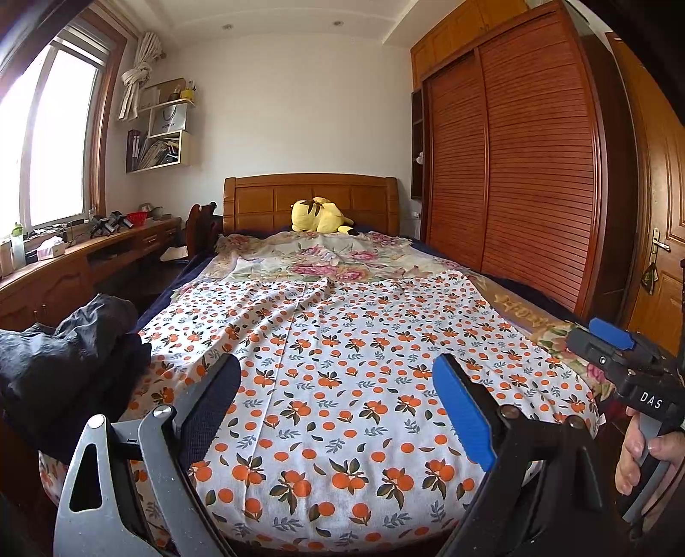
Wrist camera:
The camera depth at the slatted wardrobe at 514,184 is 942 mm.
Along the optical axis, the floral blanket at 326,256 is offset behind the orange-print sheet at 343,343 by 804 mm.
Pixel 402,487 has a depth from the camera of 270 mm.
Pixel 540,414 sits 338 mm from the camera.
Looking through the camera, pixel 144,254 is about 1371 mm away.
